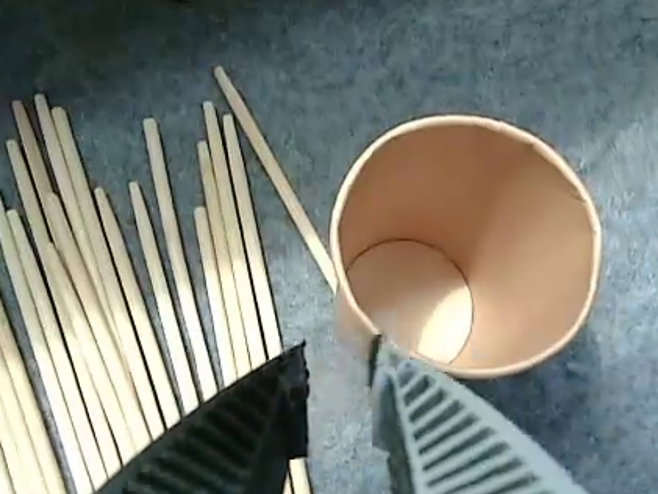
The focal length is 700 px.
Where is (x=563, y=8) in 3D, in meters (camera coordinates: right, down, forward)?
(0.102, -0.104, 0.308)

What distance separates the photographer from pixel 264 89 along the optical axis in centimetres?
30.2

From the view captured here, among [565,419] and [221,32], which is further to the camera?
[221,32]

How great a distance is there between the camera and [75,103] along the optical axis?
0.302 meters

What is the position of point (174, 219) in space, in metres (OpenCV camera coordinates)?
(-0.062, -0.011, 0.287)

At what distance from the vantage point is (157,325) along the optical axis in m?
0.283

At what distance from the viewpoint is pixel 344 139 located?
0.297 metres

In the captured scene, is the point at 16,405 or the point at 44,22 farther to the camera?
the point at 44,22

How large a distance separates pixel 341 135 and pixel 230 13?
0.074 metres

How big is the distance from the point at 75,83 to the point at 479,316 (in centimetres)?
19.3

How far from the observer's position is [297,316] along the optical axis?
28.0 cm

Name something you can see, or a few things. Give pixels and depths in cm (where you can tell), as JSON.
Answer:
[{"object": "paper cup", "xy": [504, 197]}, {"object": "wooden chopsticks", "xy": [83, 308], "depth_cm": 28.1}]

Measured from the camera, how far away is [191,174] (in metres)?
0.294

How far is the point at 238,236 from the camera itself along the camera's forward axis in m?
0.285

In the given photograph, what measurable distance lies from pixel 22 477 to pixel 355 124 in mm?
189

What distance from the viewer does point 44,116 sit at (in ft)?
0.975

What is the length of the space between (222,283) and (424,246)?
8.1cm
